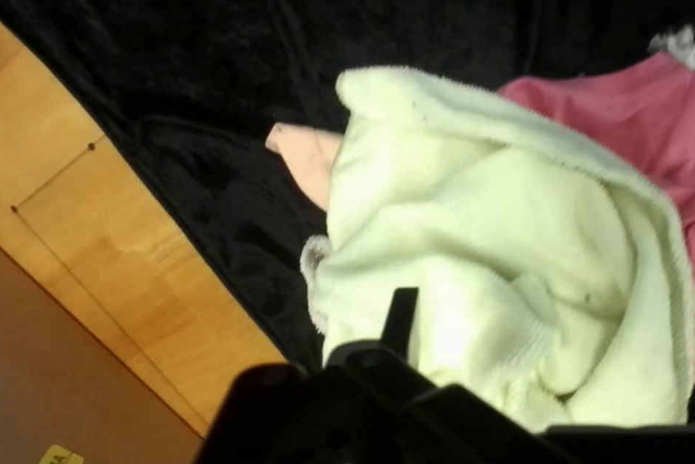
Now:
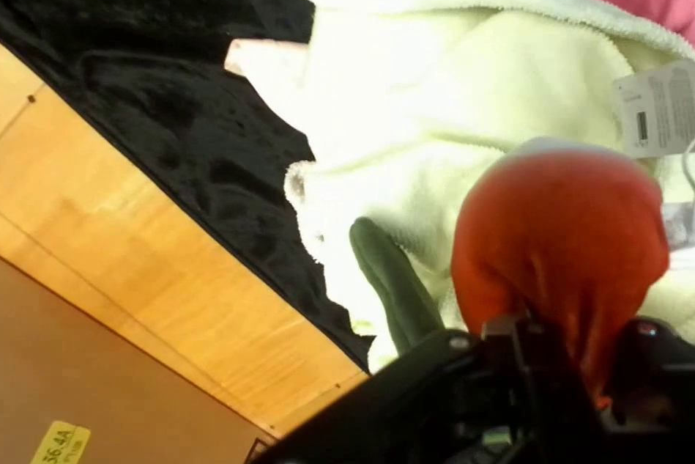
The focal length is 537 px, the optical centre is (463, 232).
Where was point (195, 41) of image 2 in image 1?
[243, 118]
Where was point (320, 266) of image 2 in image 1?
[321, 336]
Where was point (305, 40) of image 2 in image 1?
[339, 134]
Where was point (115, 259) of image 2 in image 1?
[136, 295]
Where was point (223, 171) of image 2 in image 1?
[248, 232]
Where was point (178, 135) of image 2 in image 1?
[214, 195]
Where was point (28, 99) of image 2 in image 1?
[89, 146]
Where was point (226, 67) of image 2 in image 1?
[267, 144]
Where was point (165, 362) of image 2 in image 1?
[164, 397]
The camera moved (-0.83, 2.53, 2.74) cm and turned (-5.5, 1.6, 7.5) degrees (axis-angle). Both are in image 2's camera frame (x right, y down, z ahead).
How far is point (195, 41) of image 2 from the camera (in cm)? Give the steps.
Match in image 1: (243, 118)
Lens distortion: small
Without the rotation = (243, 118) rotated by (5.5, -1.6, -7.5) degrees = (203, 93)
Disparity in y = 93 - 41 = 52 px
Pixels from centre = 93 - 232 = -139 px
Depth = (focal length * move down - pixels from centre * move ahead) / disparity = (537 * 2.53 - (-139) * 2.74) / 52 = (1358.61 - (-380.86)) / 52 = 1739.47 / 52 = 33.5 cm
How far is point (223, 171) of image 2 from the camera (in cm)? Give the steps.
Match in image 1: (248, 232)
Lens distortion: small
Without the rotation = (248, 232) rotated by (5.5, -1.6, -7.5) degrees = (228, 210)
Disparity in y = 210 - 171 = 39 px
Pixels from centre = 210 - 232 = -22 px
Depth = (focal length * move down - pixels from centre * move ahead) / disparity = (537 * 2.53 - (-22) * 2.74) / 39 = (1358.61 - (-60.28)) / 39 = 1418.89 / 39 = 36.4 cm
